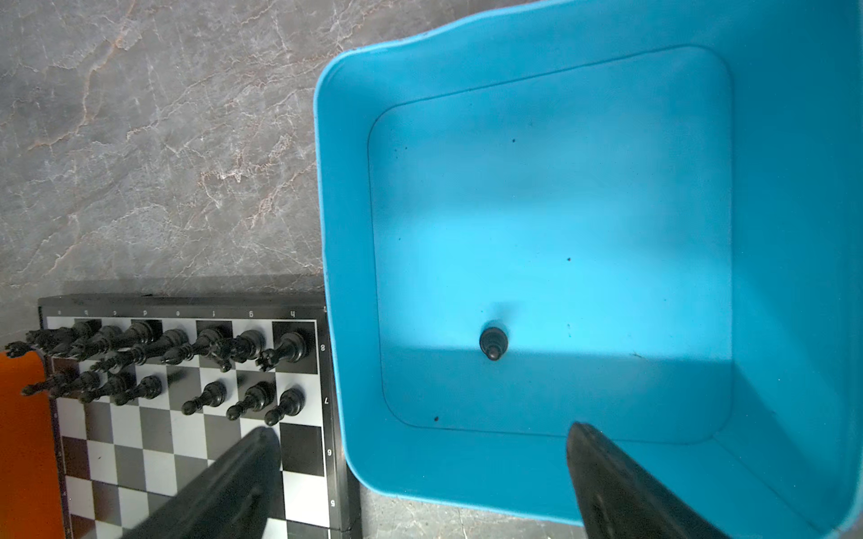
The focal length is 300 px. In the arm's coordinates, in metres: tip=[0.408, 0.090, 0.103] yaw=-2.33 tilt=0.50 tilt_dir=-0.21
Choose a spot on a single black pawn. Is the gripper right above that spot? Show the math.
Single black pawn: pixel (492, 340)
Where the gripper would land: (460, 352)
Gap right in the picture ≈ 0.019 m
Gap up in the picture ≈ 0.012 m
Picture right, in the arm's axes = (cos(yaw), sin(yaw)) = (cos(-2.33), sin(-2.33)) = (-0.688, -0.725)
Picture up, in the arm's axes = (-sin(yaw), cos(yaw)) = (0.725, -0.688)
Move = gap right · picture right + gap up · picture up = 0.019 · (-0.688, -0.725) + 0.012 · (0.725, -0.688) = (-0.004, -0.022) m
Goal = tip + move = (0.408, 0.090) + (-0.004, -0.022) = (0.404, 0.068) m
Distance to move = √((-0.004)² + (-0.022)²) = 0.022 m
Lined up (within 0.02 m)? 0.022 ≥ 0.02, so no
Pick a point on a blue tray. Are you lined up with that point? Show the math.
Blue tray: pixel (336, 234)
Where the gripper would land: (460, 352)
Gap right in the picture ≈ -0.052 m
Gap up in the picture ≈ 0.064 m
Picture right, in the arm's axes = (cos(yaw), sin(yaw)) = (cos(-2.33), sin(-2.33)) = (-0.688, -0.725)
Picture up, in the arm's axes = (-sin(yaw), cos(yaw)) = (0.725, -0.688)
Move = gap right · picture right + gap up · picture up = -0.052 · (-0.688, -0.725) + 0.064 · (0.725, -0.688) = (0.082, -0.006) m
Goal = tip + move = (0.408, 0.090) + (0.082, -0.006) = (0.490, 0.084) m
Distance to move = √(0.082² + (-0.006)²) = 0.082 m
Lined up (within 0.02 m)? 0.082 ≥ 0.02, so no
